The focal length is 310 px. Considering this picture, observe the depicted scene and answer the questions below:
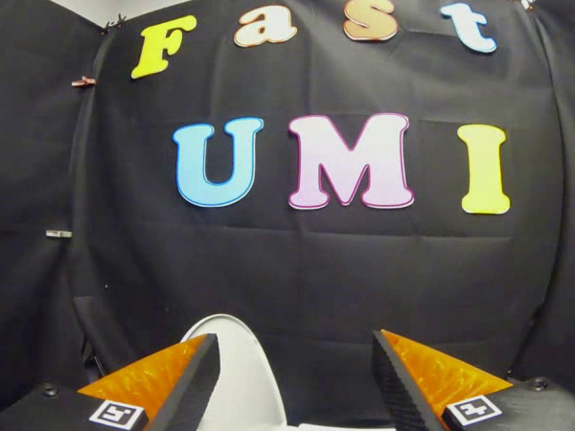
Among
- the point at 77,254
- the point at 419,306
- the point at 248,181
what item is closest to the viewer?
the point at 419,306

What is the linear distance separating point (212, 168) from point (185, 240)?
0.287 meters

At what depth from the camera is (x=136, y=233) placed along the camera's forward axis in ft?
3.401

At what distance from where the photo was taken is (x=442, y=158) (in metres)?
0.854

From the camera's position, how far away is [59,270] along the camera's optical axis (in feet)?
3.380

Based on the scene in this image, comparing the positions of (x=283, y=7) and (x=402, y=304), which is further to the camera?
(x=283, y=7)

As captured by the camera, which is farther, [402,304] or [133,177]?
[133,177]

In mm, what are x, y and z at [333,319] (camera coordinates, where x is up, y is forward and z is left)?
(-356, 884, -137)

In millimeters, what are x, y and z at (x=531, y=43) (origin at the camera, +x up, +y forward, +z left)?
(865, 843, -1058)

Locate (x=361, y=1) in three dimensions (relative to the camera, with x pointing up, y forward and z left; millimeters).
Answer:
(1033, 998, -303)

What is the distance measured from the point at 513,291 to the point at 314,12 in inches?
54.70

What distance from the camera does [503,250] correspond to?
31.42 inches

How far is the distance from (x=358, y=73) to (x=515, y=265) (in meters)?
0.890

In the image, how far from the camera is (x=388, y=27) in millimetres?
961

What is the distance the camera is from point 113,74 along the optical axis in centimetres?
114.8

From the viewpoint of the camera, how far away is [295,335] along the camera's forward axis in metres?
0.912

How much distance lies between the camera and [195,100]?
104.1 cm

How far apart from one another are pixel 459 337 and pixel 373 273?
389 millimetres

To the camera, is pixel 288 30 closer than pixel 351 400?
No

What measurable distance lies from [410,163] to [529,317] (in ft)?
2.433

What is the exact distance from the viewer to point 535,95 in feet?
2.711

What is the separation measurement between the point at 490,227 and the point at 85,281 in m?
1.480

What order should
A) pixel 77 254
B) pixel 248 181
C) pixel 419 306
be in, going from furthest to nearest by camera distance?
pixel 77 254
pixel 248 181
pixel 419 306
